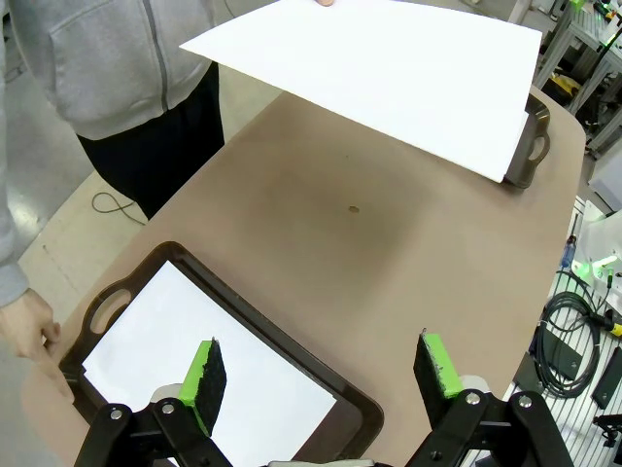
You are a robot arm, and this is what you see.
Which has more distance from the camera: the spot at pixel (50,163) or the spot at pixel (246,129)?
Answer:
the spot at pixel (50,163)
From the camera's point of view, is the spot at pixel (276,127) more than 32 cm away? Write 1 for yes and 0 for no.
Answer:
1
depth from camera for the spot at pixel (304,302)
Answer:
approximately 48.3 cm
